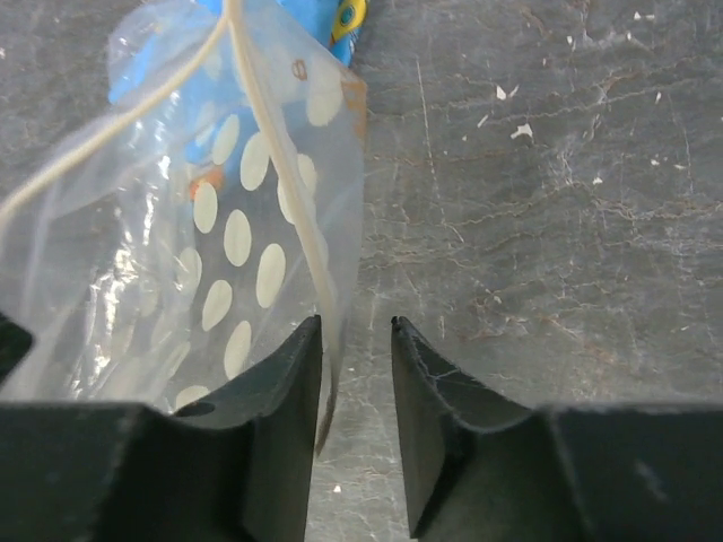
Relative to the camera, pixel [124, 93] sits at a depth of 32.0 cm.
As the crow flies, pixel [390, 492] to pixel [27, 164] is 39.0 cm.
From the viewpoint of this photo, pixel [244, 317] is 27.7 cm away.
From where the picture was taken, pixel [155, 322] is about 30.6 cm away.
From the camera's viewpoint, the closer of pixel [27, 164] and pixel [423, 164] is pixel [423, 164].
